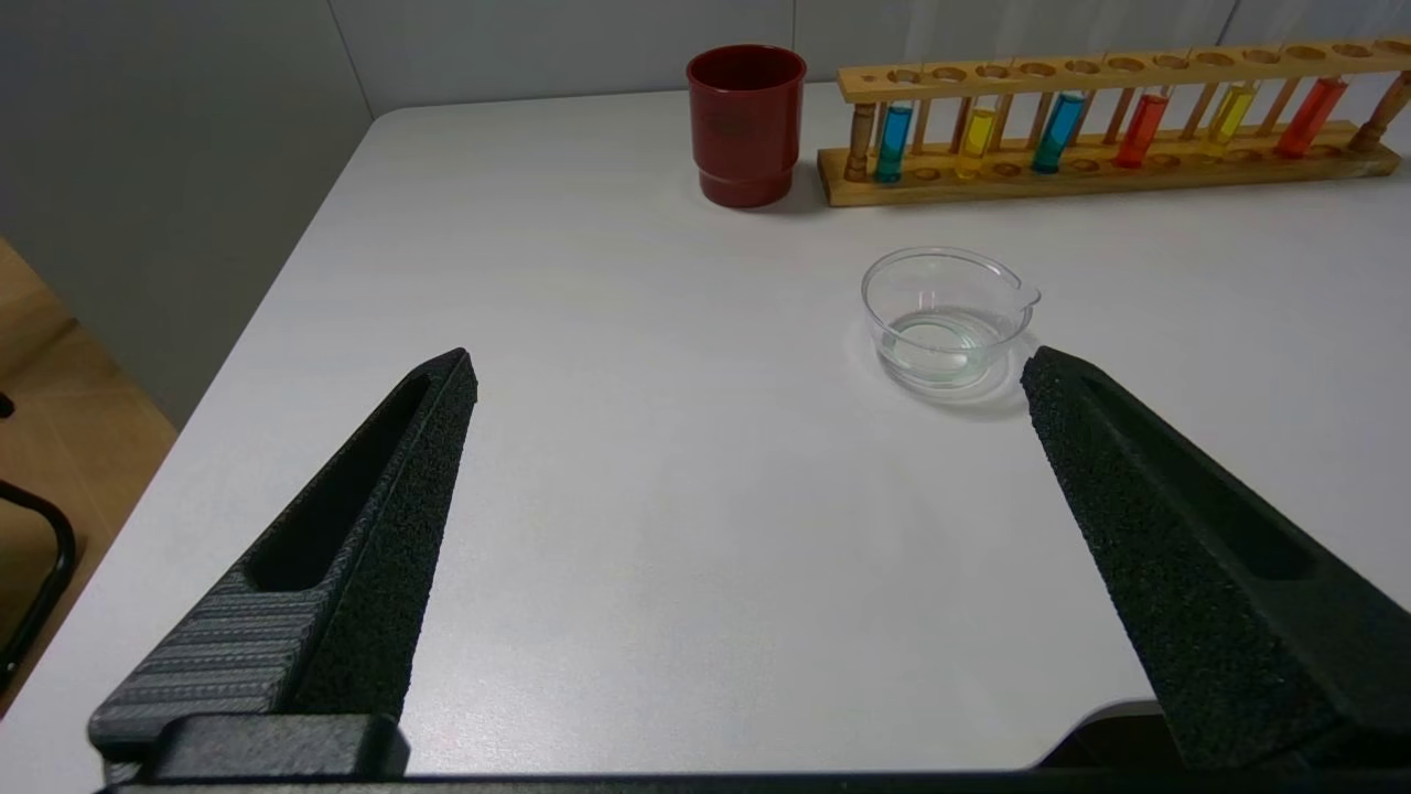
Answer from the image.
Length of the dark red cup (longest side), in cm? Roughly is fine.
12 cm
Please tell me the depth of the dark red cup as seen from the camera. Report lengths in cm. Roughly is fine.
47 cm
Give me the width of the dark red cup, please. Report lengths in cm. Roughly is fine.
7 cm
